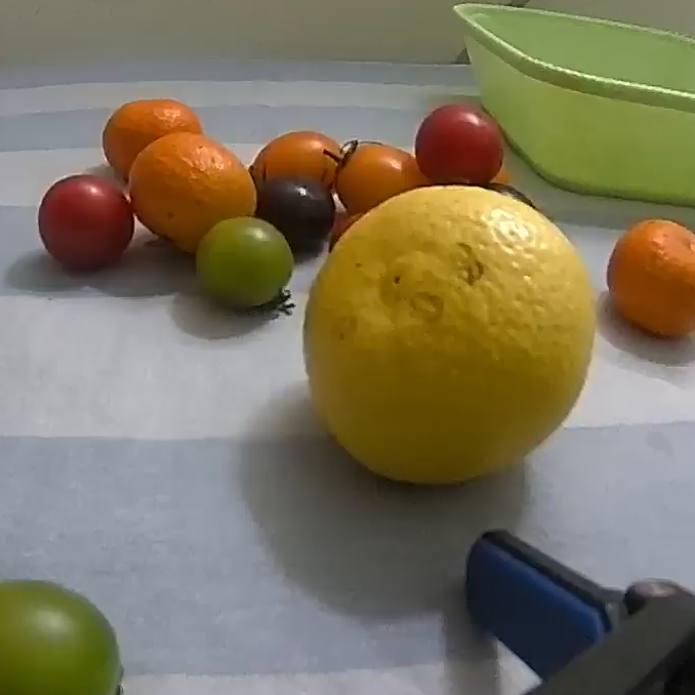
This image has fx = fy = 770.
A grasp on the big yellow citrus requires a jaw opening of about 2 inches.
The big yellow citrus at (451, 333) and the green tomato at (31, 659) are 4 inches apart.
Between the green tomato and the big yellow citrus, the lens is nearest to the green tomato.
